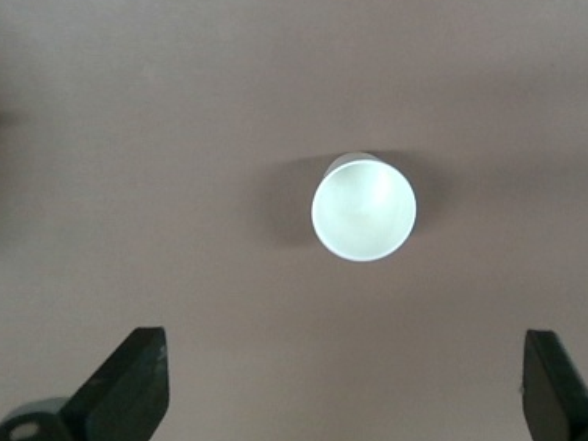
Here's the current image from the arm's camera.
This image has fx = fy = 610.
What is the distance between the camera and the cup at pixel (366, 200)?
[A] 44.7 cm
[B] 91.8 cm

[A] 44.7 cm

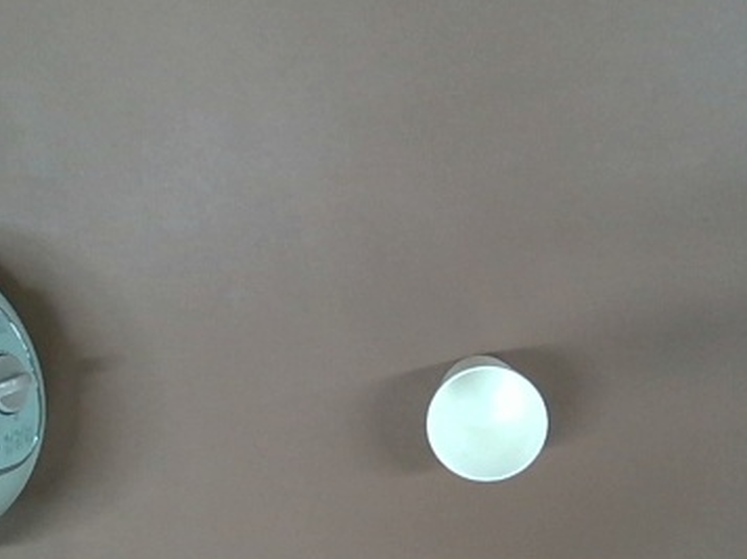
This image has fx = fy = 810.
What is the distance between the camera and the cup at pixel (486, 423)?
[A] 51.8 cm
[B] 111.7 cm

[A] 51.8 cm

